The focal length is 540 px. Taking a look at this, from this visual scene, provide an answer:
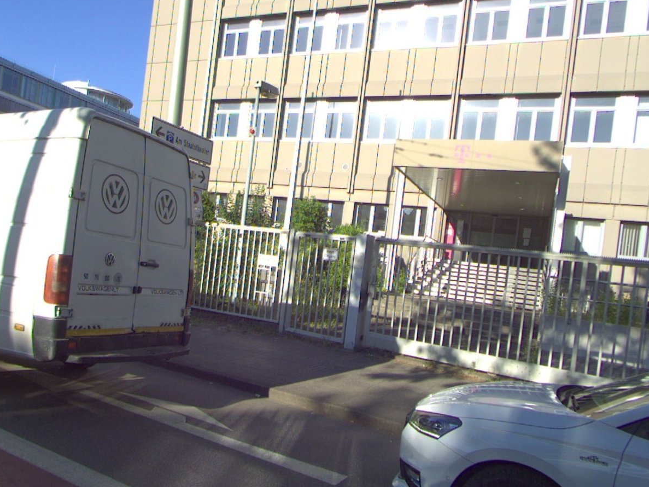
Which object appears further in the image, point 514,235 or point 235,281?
point 514,235

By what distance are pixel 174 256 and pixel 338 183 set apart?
2329cm

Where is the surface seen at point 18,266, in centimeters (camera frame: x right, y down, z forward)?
(-259, 19, 434)

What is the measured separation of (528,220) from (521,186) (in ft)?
26.0

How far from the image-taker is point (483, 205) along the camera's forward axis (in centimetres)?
2359

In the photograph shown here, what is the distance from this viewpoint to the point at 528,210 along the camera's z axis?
23739 millimetres

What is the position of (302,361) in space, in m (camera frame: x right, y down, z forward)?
(-0.35, 1.74, 8.21)

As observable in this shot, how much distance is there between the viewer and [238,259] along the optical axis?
11424mm

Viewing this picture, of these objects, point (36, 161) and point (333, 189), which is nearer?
point (36, 161)

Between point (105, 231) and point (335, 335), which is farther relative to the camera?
point (335, 335)

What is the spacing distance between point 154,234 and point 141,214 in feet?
0.80

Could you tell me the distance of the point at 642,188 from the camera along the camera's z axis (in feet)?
78.1

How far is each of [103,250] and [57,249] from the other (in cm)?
42

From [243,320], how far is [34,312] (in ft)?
23.1

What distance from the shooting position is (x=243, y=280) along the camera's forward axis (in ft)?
39.5

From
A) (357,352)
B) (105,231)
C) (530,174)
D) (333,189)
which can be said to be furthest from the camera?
(333,189)

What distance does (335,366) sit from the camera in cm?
815

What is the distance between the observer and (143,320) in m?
5.13

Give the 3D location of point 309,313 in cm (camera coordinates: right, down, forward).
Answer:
(-37, 156, 1244)

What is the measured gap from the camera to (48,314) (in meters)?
4.19

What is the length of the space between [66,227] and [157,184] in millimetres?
1215

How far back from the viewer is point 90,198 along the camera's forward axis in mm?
4537

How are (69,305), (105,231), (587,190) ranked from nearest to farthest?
(69,305) < (105,231) < (587,190)
